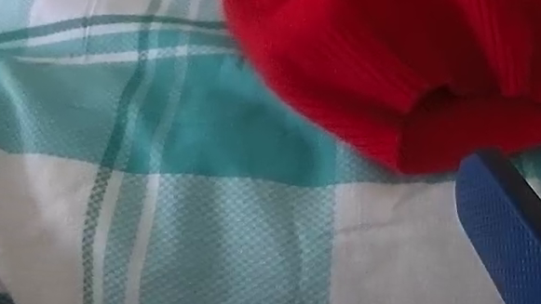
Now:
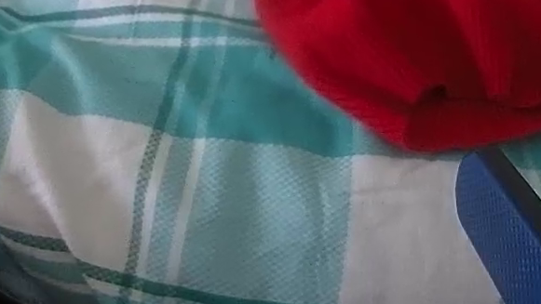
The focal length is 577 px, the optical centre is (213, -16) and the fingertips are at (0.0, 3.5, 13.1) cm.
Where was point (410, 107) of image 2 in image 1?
[404, 117]
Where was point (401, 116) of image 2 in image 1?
[394, 130]
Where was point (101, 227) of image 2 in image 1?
[49, 281]
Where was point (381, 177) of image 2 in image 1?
[370, 210]
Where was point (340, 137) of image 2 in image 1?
[321, 161]
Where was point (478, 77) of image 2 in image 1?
[488, 69]
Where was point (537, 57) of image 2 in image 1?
out of view
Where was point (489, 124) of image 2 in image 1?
[507, 127]
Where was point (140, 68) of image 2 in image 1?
[88, 92]
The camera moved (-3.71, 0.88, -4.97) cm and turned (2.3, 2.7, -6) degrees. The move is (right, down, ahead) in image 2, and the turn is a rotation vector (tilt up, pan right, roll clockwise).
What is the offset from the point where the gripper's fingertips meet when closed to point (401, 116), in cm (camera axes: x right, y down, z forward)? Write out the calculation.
Match in image 1: (394, 130)
Lens distortion: significant, but it mostly cancels in the depth
With the camera's turn undone = (394, 130) rotated by (-2.3, -2.7, 6) degrees = (349, 170)
Parallax in y = 170 - 116 = 54 px
Pixels from centre = 170 - (-16) = 186 px
Depth = (focal length * move down - pixels from centre * move ahead) / parallax = (577 * 0.88 - 186 * (-4.97)) / 54 = (507.76 - (-924.42)) / 54 = 1432.18 / 54 = 26.5 cm
Right of the camera: about 9.2 cm
Down from the camera: about 6.4 cm
From the fingertips = (right, down, depth) - fingertips = (9.2, 6.4, 26.5) - (0.0, 3.5, 13.1) = (9.2, 2.9, 13.4) cm
Between the fingers? no
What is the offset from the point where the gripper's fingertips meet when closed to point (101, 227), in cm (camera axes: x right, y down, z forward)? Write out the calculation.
Match in image 1: (49, 281)
Lens distortion: too large to triangulate
Depth: about 24.6 cm
Right of the camera: about -5.1 cm
Down from the camera: about 11.2 cm
From the fingertips = (right, down, depth) - fingertips = (-5.1, 11.2, 24.6) - (0.0, 3.5, 13.1) = (-5.1, 7.7, 11.5) cm
Between the fingers? no
